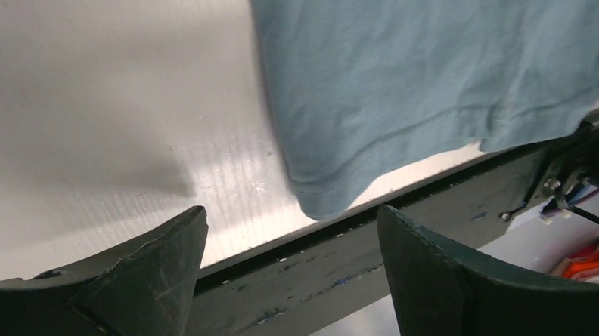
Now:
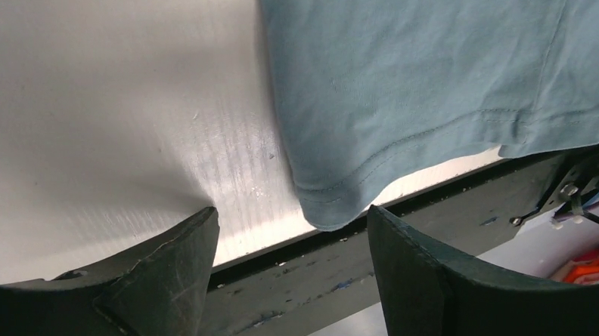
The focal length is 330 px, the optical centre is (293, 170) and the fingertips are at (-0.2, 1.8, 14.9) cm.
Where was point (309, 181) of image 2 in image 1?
[303, 174]
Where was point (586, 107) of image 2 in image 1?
[553, 102]
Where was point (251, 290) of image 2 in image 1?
[254, 286]
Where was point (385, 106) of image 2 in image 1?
[369, 104]
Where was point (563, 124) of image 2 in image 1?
[534, 118]
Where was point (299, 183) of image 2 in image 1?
[295, 177]
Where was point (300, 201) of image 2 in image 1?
[297, 194]
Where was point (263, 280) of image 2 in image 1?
[266, 276]
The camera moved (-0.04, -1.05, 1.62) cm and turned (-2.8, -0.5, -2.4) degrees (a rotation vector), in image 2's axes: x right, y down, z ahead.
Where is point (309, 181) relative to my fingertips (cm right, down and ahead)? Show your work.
Match in image 1: (303, 174)
Lens distortion: small
With the camera's turn undone = (303, 174) rotated by (2.8, 0.5, 2.4) degrees = (306, 158)
Shift in y = 158 - 181 = -23 px
Pixels from centre = 158 - 170 = -12 px
Depth = (focal length * move down - pixels from centre * move ahead) / shift = (330 * (-1.05) - (-12) * 1.62) / (-23) = (-346.5 - (-19.44)) / (-23) = -327.06 / (-23) = 14.2 cm
Right of the camera = (x - centre x) * depth / focal length = (309 - 293) * 14.2 / 330 = 0.7 cm
Down from the camera = (y - centre y) * depth / focal length = (181 - 170) * 14.2 / 330 = 0.5 cm
Offset = (right, down, depth) - fingertips = (0.7, 0.5, 14.2) - (-0.2, 1.8, 14.9) = (0.9, -1.3, -0.7) cm
Between the fingers? maybe
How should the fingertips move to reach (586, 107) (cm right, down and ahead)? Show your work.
Match in image 1: (553, 102)
Lens distortion: small
With the camera's turn undone = (553, 102) rotated by (2.8, 0.5, 2.4) degrees = (564, 96)
Shift in x = 564 - 586 = -22 px
Pixels from centre = 564 - 293 = 271 px
Depth = (focal length * move right - pixels from centre * move ahead) / shift = (330 * (-0.04) - 271 * 1.62) / (-22) = (-13.2 - 439.02) / (-22) = -452.22 / (-22) = 20.6 cm
Right of the camera ≈ 18.7 cm
Down from the camera ≈ -4.0 cm
Offset = (right, down, depth) - fingertips = (18.7, -4.0, 20.6) - (-0.2, 1.8, 14.9) = (18.9, -5.8, 5.7) cm
Between the fingers? no
